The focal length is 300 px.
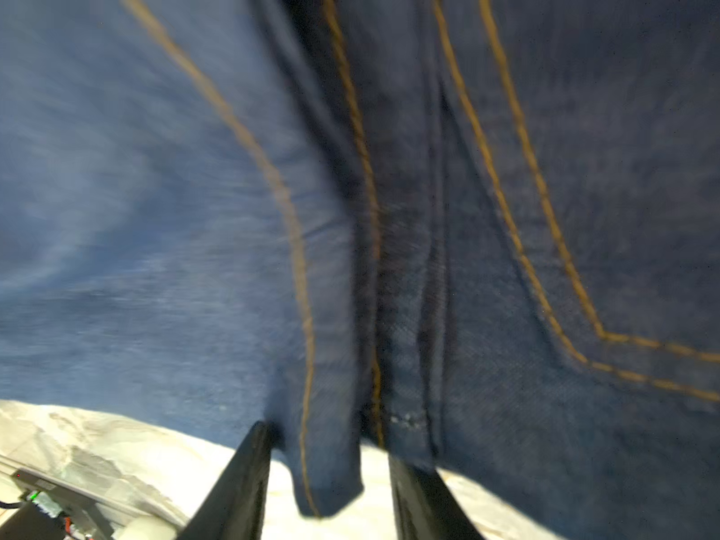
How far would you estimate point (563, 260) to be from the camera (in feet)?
0.22

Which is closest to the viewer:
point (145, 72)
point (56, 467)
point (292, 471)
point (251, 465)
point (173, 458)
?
point (145, 72)

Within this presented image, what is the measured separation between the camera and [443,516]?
6.3cm

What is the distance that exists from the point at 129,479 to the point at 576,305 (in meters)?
0.32

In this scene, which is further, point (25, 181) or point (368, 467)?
point (368, 467)

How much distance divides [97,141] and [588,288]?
108 millimetres

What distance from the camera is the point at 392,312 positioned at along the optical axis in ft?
0.27

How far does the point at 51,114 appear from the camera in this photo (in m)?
0.06

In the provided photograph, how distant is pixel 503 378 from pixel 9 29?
0.13m

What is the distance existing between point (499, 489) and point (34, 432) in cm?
40.0

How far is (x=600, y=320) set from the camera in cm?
7.0

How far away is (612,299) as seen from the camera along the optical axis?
6.7 cm

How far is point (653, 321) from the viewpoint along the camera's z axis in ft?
0.22

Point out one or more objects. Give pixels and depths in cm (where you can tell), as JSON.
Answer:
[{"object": "trousers", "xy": [104, 210]}, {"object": "pale desk", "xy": [114, 444], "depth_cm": 20.9}]

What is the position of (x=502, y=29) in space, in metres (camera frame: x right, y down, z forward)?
(0.024, -0.038, 0.053)

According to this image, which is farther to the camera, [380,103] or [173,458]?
[173,458]

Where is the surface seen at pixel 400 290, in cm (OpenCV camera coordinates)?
(1.0, 0.5, 8.0)

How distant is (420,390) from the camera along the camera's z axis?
0.285 feet
